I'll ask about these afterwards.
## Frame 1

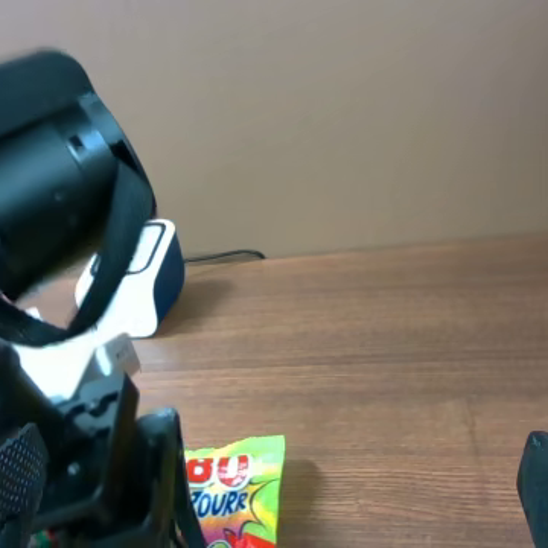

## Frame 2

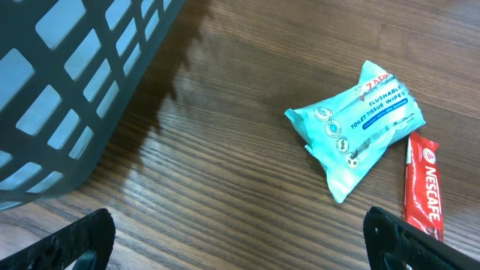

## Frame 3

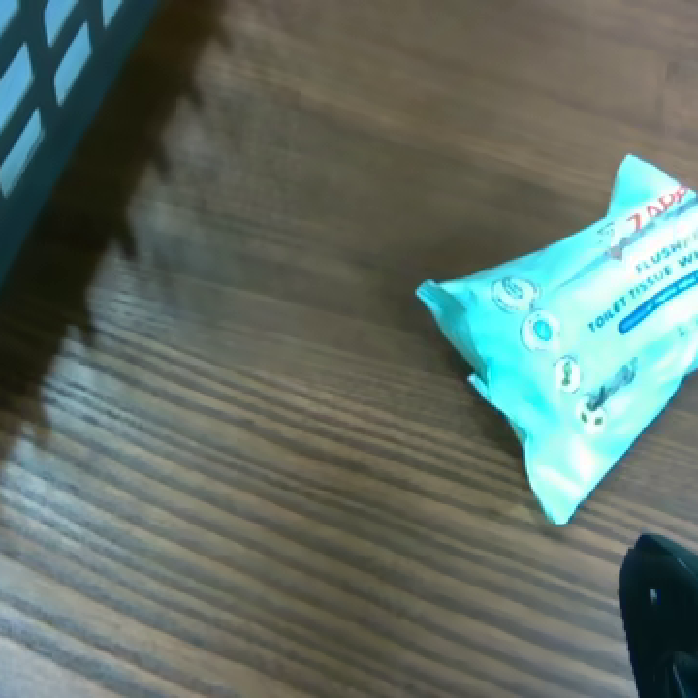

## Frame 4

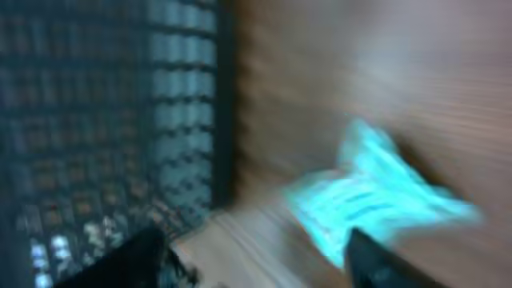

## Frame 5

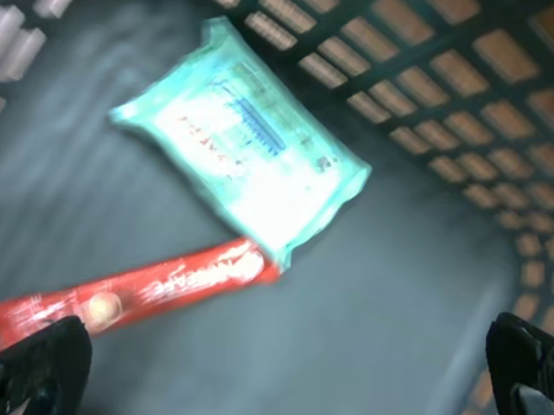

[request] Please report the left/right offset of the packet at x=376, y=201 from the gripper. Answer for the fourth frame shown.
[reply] Right by 9.1 centimetres
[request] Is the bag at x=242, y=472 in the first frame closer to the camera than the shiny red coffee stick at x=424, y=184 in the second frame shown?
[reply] No
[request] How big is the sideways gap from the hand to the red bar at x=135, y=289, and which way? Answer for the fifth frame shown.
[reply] Left by 8.6 centimetres
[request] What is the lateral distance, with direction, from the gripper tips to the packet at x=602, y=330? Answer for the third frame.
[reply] Right by 9.6 centimetres
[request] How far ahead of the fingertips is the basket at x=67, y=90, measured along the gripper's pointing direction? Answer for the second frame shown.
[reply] 4.7 centimetres
